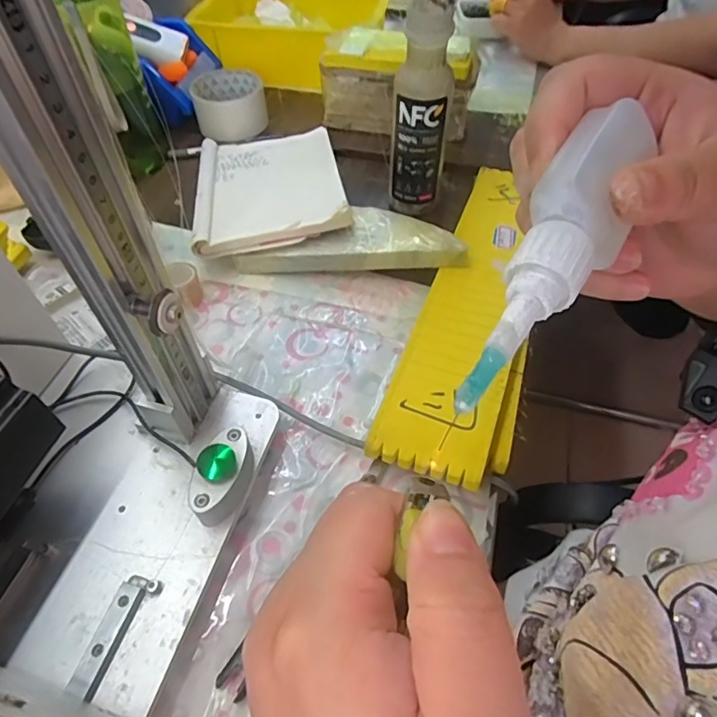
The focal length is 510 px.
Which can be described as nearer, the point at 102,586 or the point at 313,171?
the point at 102,586

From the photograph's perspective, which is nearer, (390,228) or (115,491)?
(115,491)

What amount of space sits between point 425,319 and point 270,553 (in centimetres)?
20.8

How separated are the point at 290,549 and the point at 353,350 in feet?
0.537

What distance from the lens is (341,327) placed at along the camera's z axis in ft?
1.433

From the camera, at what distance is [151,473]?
1.101 feet

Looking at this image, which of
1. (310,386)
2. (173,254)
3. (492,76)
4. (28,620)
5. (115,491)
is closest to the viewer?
(28,620)

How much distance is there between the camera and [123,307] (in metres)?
0.250

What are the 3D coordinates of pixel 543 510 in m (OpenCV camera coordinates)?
(0.156, 0.128, 0.430)

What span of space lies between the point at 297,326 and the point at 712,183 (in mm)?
330

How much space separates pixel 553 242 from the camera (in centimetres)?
14.0

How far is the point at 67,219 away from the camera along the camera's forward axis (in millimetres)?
206

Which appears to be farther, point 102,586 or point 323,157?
point 323,157

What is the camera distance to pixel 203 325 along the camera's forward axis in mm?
435

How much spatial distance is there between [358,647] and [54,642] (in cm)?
25.2

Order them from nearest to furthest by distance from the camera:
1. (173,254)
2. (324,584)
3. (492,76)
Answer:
(324,584) < (173,254) < (492,76)

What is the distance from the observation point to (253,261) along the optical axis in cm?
46.3

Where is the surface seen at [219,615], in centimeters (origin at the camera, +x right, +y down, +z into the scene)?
(-8.2, 15.3, 30.3)

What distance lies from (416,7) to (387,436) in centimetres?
32.2

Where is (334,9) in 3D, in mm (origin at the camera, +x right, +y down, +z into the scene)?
(-31, -463, 678)

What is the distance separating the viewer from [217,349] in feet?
1.373

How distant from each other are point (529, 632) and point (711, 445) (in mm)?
130

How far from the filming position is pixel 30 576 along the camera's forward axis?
296 millimetres
